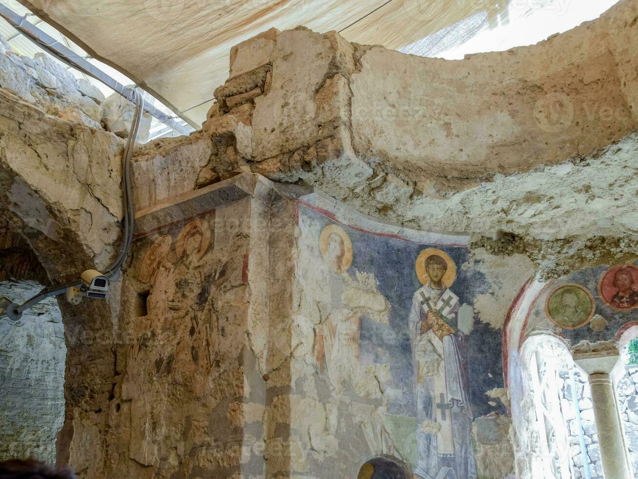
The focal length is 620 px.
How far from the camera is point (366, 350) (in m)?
4.35

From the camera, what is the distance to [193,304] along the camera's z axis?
419cm

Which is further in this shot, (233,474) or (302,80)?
(302,80)

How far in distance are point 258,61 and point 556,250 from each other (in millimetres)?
2695

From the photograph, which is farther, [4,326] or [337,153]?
[4,326]

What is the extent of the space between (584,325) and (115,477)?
3.73 m

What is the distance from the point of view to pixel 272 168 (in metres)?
4.11

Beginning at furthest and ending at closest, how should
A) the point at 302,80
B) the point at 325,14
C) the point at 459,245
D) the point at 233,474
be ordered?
the point at 325,14 > the point at 459,245 > the point at 302,80 > the point at 233,474

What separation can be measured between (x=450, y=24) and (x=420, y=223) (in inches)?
100

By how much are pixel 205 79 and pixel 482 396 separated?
13.1 ft

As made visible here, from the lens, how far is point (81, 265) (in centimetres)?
456

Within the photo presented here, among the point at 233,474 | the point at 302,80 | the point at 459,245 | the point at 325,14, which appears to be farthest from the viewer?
the point at 325,14

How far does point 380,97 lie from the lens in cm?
418

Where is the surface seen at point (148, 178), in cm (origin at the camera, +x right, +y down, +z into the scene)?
(-129, -46, 471)

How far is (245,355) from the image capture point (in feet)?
12.4

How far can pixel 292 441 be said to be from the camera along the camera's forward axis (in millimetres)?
3627

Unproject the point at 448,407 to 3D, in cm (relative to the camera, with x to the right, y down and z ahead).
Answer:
(96, 125, 459)

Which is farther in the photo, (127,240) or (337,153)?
(127,240)

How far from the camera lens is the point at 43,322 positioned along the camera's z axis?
712 cm

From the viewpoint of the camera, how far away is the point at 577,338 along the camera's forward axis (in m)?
5.05

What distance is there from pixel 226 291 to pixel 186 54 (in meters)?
2.87

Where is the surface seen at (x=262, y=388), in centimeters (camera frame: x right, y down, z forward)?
(-34, 92, 381)

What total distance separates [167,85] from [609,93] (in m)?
4.09
